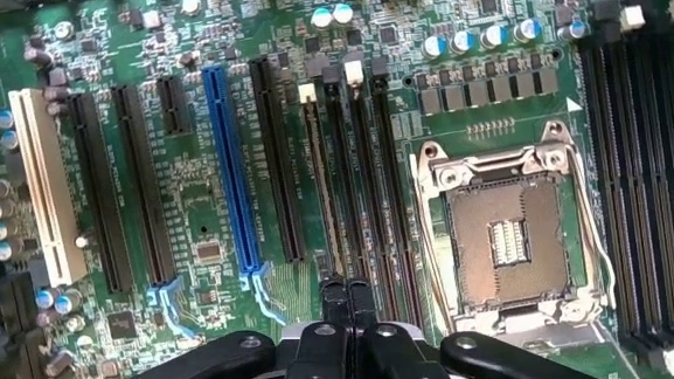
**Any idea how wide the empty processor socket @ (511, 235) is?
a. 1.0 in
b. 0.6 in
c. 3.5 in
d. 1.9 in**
d

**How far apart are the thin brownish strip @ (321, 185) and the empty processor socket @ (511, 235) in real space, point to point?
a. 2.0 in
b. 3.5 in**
b

